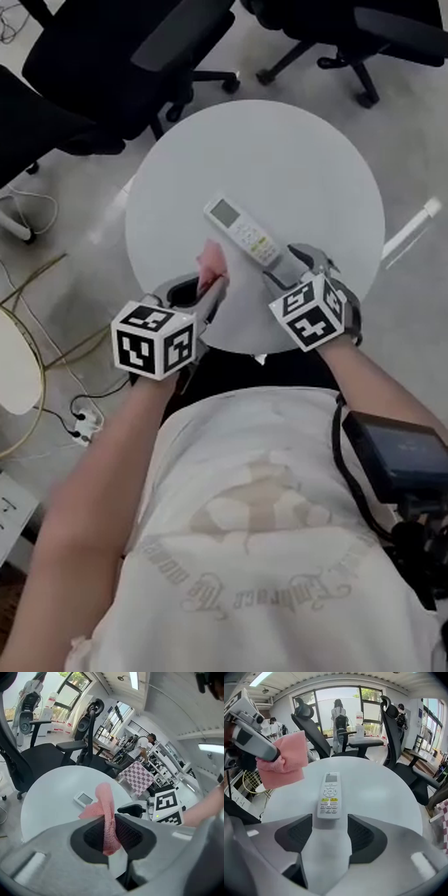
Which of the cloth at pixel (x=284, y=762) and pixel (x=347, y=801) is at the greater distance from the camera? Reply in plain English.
That's pixel (x=347, y=801).
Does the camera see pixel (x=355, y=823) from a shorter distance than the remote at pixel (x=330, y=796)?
yes
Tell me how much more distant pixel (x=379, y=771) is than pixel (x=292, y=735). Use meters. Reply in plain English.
That's about 0.153 metres.
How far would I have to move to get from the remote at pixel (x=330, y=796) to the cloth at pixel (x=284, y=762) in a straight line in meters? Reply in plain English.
About 0.117 metres.
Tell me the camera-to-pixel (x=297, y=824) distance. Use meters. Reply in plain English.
Its depth is about 0.066 metres.
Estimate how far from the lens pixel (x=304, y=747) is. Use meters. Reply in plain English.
Looks like 0.095 metres.
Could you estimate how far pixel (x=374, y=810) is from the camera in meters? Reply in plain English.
Maybe 0.142 metres.
